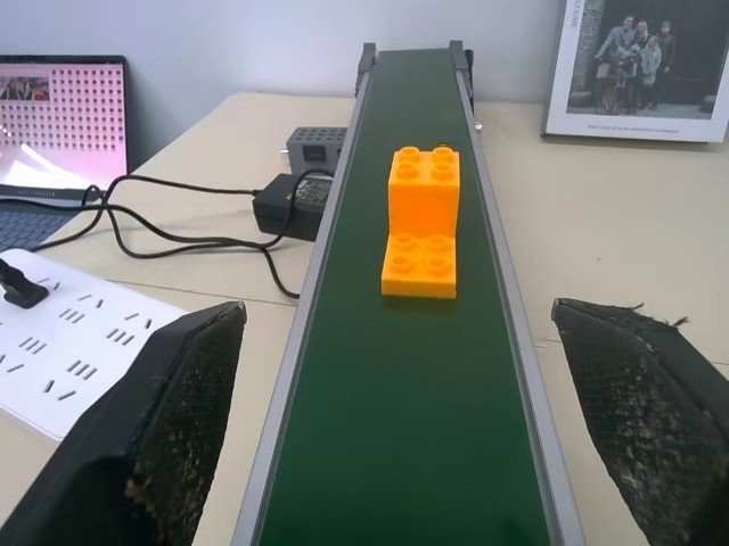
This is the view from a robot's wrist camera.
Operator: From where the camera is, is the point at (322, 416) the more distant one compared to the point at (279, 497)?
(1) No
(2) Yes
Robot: (2)
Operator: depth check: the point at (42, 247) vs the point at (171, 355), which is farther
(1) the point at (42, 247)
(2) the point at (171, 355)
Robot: (1)
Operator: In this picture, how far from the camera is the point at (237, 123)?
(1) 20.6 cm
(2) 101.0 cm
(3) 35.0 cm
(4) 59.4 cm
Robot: (4)
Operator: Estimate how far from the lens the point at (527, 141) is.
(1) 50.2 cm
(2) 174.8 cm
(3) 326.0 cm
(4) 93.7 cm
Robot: (1)
